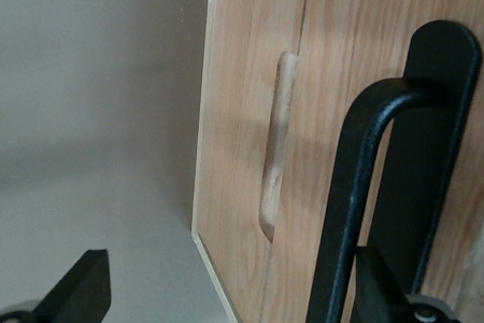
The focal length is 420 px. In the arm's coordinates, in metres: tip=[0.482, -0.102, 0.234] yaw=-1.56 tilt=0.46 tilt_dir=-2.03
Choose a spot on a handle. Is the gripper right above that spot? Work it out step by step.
Handle: pixel (286, 68)
Going straight down, the gripper lands at: (137, 75)
Offset right in the image ≈ 0.067 m
Offset up in the image ≈ 0.036 m
Image right, in the arm's axes = (cos(yaw), sin(yaw)) = (cos(-1.56), sin(-1.56)) = (0.011, -1.000)
Image up, in the arm's axes = (-sin(yaw), cos(yaw)) = (1.000, 0.011)
Move = offset right × image right + offset up × image up = 0.067 × (0.011, -1.000) + 0.036 × (1.000, 0.011) = (0.037, -0.067) m
Target = tip + move = (0.482, -0.102) + (0.037, -0.067) = (0.519, -0.169) m
Length of the move = √(0.037² + (-0.067)²) = 0.077 m
Lined up (within 0.02 m)? 0.077 ≥ 0.02, so no
